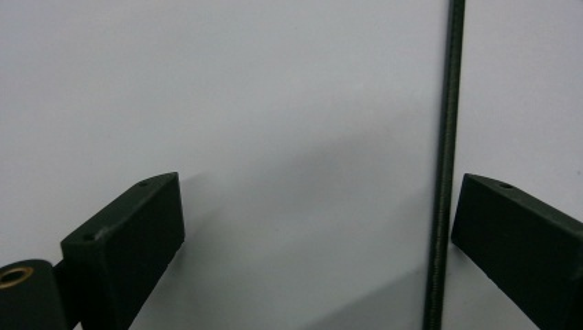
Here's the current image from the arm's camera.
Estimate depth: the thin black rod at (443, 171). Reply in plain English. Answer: Close to 4 inches.
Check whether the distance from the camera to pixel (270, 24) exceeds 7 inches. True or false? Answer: False
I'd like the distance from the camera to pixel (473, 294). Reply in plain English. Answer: Maybe 4 inches.
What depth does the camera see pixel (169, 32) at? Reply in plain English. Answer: About 6 inches from the camera.
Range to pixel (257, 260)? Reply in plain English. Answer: About 4 inches.
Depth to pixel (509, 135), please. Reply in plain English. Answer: Pixel (509, 135) sits about 5 inches away.
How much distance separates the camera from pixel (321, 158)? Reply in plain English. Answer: It's about 5 inches away.
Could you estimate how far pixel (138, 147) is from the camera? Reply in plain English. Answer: Roughly 5 inches.
